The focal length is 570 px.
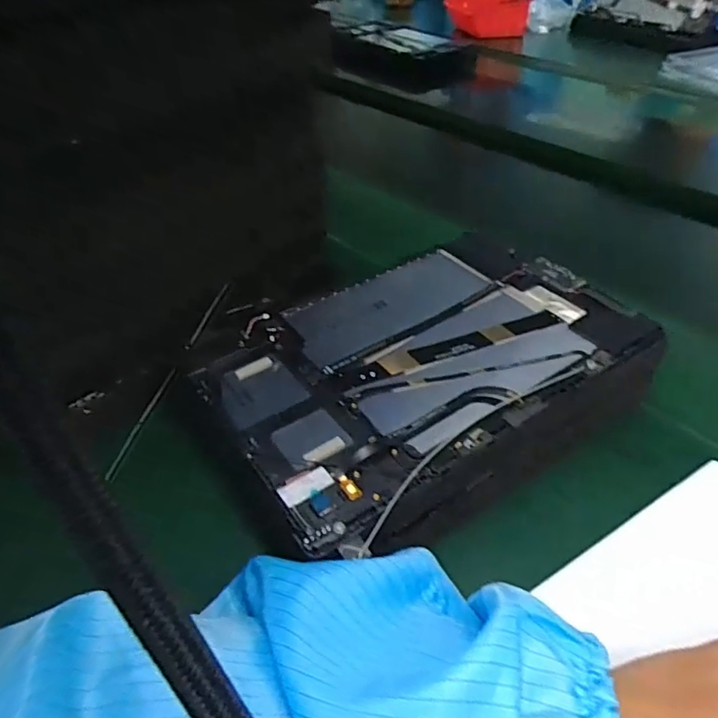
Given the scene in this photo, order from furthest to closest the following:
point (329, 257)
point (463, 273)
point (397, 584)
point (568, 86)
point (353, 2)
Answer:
1. point (353, 2)
2. point (568, 86)
3. point (329, 257)
4. point (463, 273)
5. point (397, 584)

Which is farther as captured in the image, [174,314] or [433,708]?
[174,314]

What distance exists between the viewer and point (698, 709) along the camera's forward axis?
7.93 inches

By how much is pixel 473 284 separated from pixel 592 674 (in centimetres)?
22.7

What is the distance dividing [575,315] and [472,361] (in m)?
0.076

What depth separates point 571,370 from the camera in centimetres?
30.1

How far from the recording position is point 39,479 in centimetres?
26.6

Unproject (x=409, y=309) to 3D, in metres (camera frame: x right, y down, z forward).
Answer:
(0.030, -0.030, 0.343)

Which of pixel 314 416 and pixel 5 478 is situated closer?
pixel 5 478

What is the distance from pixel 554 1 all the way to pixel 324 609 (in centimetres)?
124.0

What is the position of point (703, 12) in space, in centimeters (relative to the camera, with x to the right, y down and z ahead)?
(59.0, -59.4, 97.2)

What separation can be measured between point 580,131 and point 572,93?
7.0 centimetres

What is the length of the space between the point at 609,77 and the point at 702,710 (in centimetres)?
115.8

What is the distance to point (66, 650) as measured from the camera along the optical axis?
0.177 metres

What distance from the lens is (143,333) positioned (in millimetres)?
337

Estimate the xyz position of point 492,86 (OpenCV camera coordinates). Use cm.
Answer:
(23.1, -47.1, 98.2)

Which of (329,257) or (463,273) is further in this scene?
(329,257)

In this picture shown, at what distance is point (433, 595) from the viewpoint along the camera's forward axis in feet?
0.760

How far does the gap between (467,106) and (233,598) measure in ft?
3.080

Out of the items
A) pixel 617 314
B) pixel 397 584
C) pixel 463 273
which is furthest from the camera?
pixel 463 273

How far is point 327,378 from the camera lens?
0.298 meters

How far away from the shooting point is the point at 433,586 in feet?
0.764

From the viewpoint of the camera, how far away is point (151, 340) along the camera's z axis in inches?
13.67
